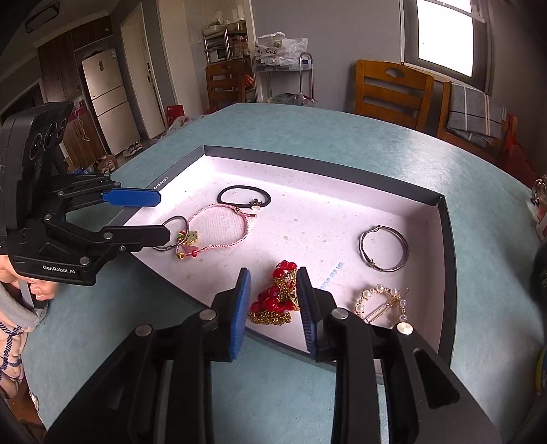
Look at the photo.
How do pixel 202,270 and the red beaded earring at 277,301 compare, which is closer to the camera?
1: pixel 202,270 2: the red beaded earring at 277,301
2: the red beaded earring at 277,301
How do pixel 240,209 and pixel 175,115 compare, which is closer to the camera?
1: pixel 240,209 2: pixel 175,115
1: pixel 240,209
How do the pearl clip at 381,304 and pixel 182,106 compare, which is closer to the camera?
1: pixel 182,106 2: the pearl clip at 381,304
2: the pearl clip at 381,304
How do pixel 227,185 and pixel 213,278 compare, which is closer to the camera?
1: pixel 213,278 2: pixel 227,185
1: pixel 213,278
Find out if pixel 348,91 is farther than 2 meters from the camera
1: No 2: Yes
1: No
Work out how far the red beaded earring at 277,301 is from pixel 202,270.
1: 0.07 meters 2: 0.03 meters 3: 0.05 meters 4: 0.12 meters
1: 0.07 meters
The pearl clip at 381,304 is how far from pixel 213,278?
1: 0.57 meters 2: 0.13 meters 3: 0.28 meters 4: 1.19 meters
2: 0.13 meters
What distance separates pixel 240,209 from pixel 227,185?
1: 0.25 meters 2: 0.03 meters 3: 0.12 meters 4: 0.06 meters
4: 0.06 meters
